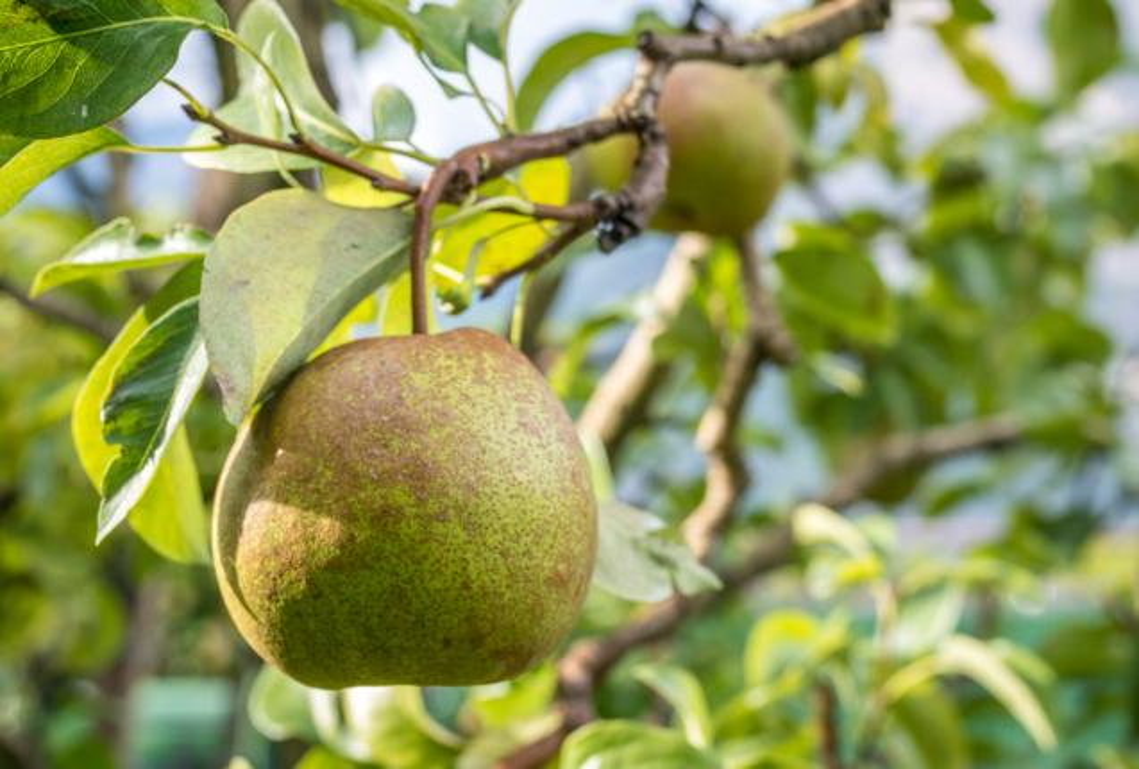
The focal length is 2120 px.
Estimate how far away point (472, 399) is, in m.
0.433
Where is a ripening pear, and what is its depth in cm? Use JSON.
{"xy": [406, 515], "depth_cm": 41.6}
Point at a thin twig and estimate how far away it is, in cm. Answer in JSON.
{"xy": [299, 151], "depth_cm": 45.7}
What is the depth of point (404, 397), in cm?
42.8
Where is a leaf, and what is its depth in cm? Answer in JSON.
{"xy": [176, 469], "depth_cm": 48.5}
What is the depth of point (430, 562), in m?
0.416
